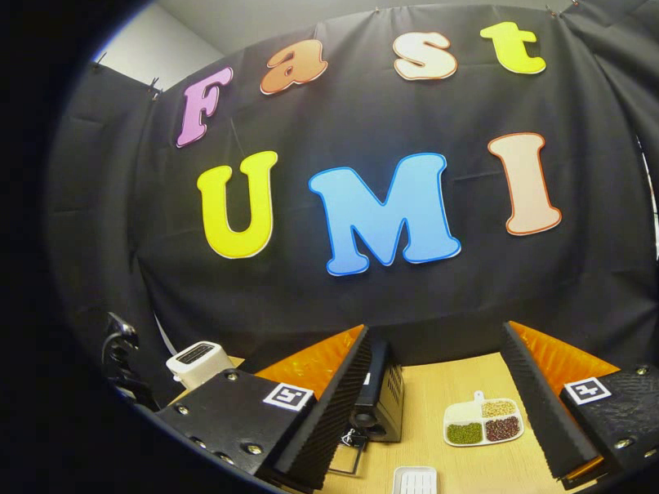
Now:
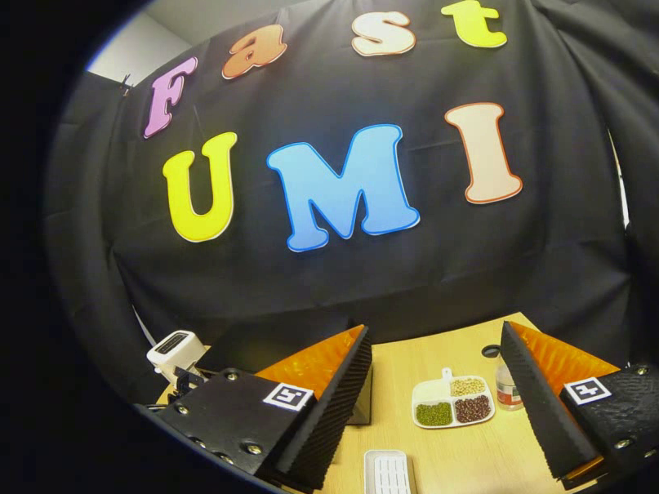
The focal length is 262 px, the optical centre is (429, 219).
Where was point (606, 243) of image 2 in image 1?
[638, 273]
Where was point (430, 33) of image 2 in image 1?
[471, 57]
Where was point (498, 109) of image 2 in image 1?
[539, 140]
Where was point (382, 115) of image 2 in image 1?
[426, 142]
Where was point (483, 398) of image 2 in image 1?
[513, 419]
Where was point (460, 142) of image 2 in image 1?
[503, 173]
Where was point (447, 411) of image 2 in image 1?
[477, 430]
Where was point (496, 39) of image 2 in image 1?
[535, 65]
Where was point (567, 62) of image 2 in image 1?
[605, 89]
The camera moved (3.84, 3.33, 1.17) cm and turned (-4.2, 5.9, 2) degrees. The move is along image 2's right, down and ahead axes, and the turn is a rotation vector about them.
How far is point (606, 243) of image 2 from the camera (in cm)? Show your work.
Match in image 1: (638, 273)
Lens distortion: too large to triangulate
Estimated depth ≈ 59.4 cm
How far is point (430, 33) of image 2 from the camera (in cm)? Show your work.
Match in image 1: (471, 57)
Lens distortion: too large to triangulate
Estimated depth ≈ 60.4 cm
